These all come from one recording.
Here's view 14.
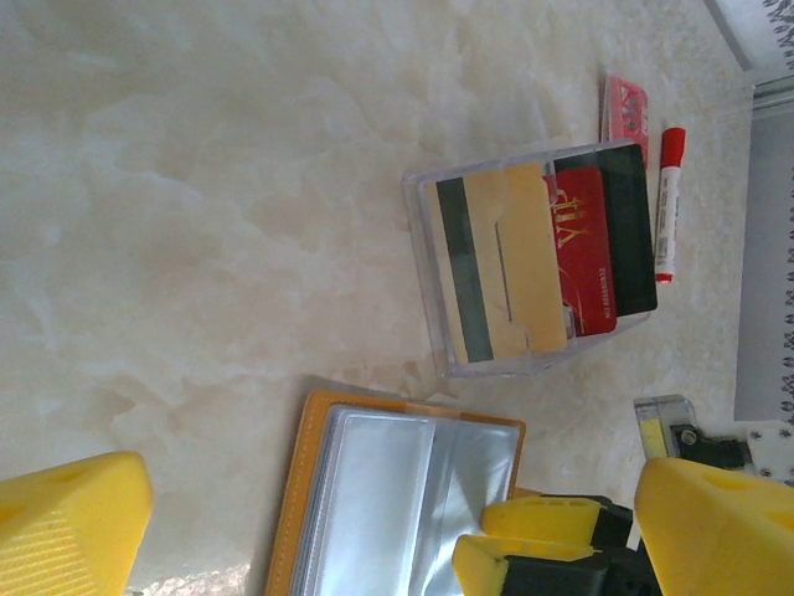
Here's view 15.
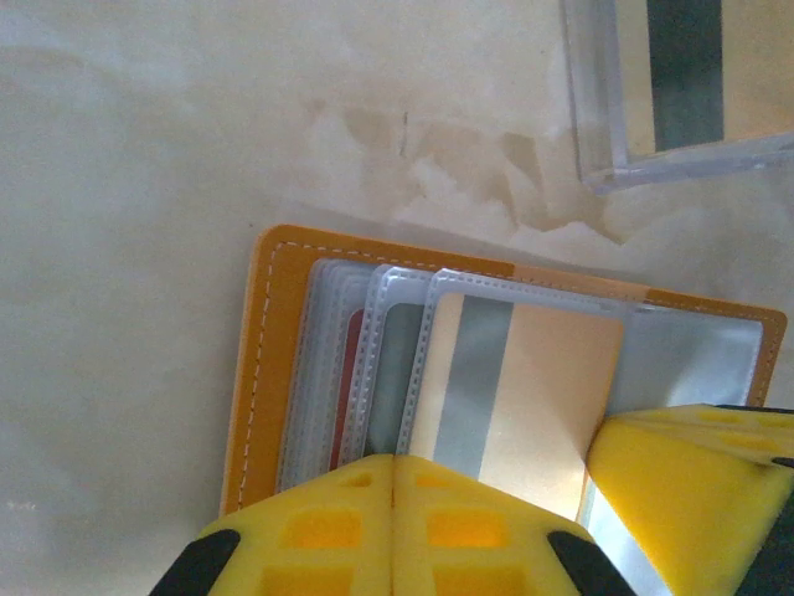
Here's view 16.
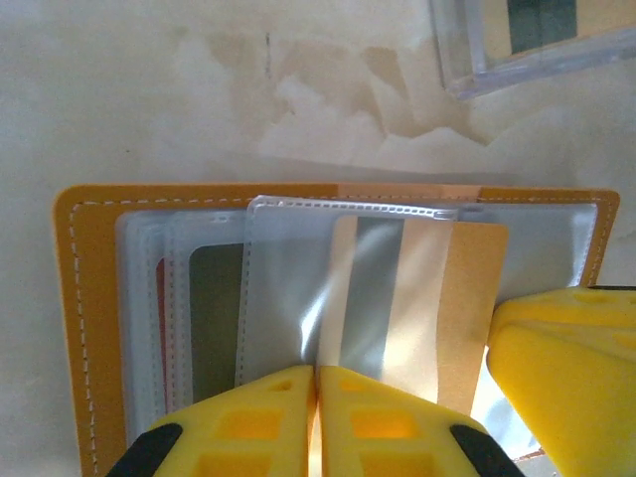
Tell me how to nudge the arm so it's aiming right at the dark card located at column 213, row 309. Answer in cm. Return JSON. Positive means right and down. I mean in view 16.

{"right_cm": -2.1, "down_cm": -2.4}

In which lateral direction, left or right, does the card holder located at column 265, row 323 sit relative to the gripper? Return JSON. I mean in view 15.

{"answer": "left"}

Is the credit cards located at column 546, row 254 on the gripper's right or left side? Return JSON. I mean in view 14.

{"answer": "right"}

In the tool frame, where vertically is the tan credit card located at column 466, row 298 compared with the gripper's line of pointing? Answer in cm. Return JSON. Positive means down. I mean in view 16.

{"down_cm": -1.1}

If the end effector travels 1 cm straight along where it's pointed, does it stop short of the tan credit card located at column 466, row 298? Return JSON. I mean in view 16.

{"answer": true}

